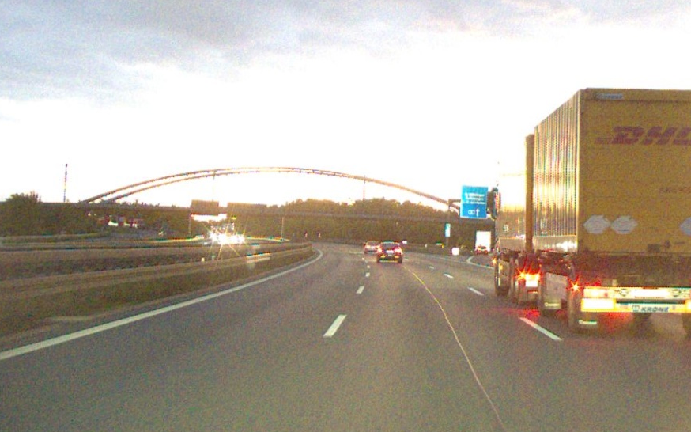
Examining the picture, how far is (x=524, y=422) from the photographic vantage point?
422 inches

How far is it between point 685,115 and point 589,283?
295cm

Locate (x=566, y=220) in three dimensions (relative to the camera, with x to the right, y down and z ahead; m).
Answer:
(3.98, 0.07, 22.80)

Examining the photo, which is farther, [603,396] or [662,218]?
[662,218]

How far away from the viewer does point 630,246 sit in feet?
65.0

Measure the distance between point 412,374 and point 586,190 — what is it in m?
6.87

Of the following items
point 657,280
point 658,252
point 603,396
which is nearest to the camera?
point 603,396

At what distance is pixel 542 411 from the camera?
11351 millimetres

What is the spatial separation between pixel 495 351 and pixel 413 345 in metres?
1.43

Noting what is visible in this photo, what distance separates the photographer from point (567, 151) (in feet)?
74.5

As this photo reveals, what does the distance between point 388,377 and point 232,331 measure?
7.23 meters

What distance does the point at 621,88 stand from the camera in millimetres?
19833

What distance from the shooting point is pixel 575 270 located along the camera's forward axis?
80.8 feet

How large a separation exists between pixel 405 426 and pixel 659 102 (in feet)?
35.6

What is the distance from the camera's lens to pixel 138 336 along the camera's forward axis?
1966cm

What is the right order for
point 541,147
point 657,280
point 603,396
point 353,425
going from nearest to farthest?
point 353,425
point 603,396
point 657,280
point 541,147

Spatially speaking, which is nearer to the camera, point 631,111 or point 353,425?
point 353,425

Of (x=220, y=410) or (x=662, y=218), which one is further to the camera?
(x=662, y=218)

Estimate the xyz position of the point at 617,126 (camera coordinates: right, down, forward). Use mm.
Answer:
(4280, -1350, 19839)

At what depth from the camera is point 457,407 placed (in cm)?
1159

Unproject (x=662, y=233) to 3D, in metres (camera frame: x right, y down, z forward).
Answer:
(4.98, 0.26, 19.80)

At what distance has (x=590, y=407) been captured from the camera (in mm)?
11801

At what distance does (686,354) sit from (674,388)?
416 cm
